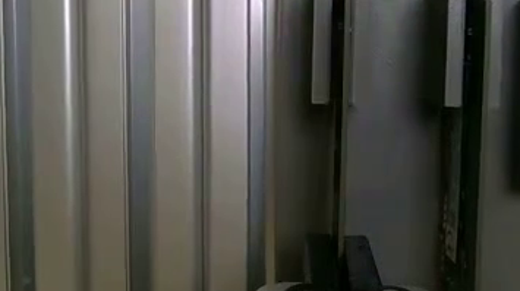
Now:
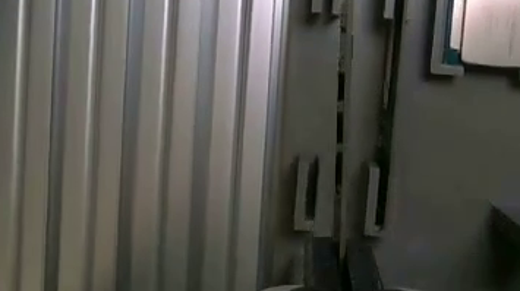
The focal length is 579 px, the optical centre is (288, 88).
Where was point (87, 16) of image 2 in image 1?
out of view
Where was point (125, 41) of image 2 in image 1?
[4, 154]
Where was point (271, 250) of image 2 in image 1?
out of view
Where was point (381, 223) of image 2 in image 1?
out of view
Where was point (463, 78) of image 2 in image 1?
out of view
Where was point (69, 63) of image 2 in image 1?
out of view
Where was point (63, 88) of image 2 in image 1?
out of view
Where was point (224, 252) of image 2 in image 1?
out of view
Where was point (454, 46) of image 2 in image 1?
out of view
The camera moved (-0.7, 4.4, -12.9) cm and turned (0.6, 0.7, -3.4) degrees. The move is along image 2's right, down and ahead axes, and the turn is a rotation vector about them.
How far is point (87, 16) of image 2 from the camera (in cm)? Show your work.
In image 1: out of view, so can't triangulate
Estimated depth ~ 31.4 cm
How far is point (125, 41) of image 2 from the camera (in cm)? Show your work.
In image 1: (4, 154)
Lens distortion: small
Corrected for the turn = (4, 154) rotated by (-0.6, -0.7, 3.4) degrees = (-9, 143)
Parallax in x = -9 - 125 = -134 px
Pixels from centre = -9 - 288 = -297 px
Depth = (focal length * move right - pixels from centre * move ahead) / parallax = (579 * (-0.7) - (-297) * (-12.9)) / (-134) = (-405.3 - 3831.3) / (-134) = -4236.6 / (-134) = 31.6 cm
